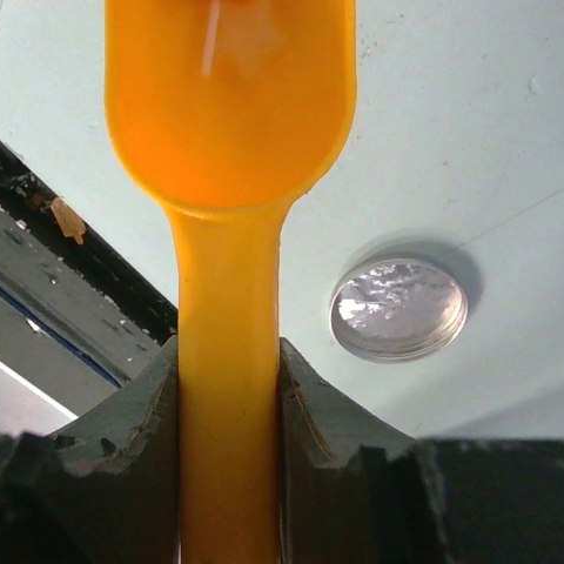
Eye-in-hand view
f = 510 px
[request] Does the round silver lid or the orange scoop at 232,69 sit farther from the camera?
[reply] round silver lid
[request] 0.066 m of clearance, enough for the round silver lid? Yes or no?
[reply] No.
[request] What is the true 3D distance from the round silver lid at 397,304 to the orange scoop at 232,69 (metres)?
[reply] 0.26
